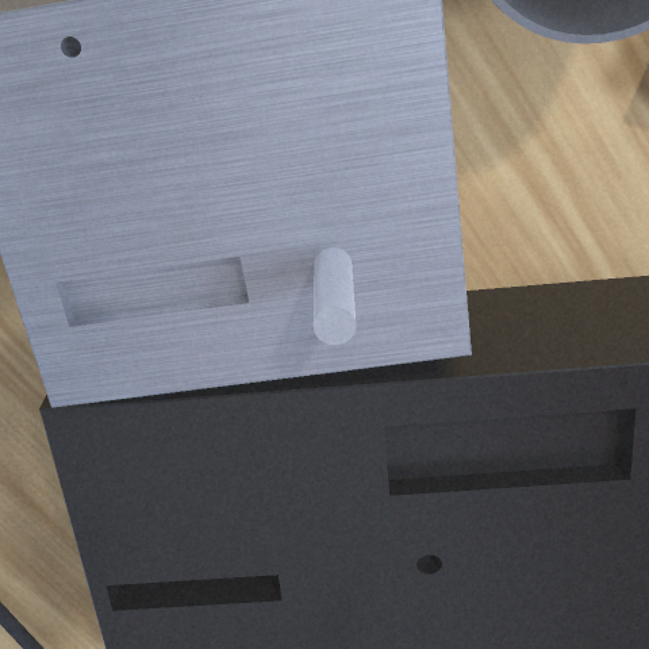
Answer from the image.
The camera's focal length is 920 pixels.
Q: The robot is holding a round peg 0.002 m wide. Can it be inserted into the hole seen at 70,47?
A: yes
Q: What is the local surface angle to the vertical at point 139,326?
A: 90°
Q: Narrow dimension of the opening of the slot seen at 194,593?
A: 0.011 m
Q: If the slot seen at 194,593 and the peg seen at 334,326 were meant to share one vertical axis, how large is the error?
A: 0.127 m
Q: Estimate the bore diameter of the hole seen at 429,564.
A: 0.008 m
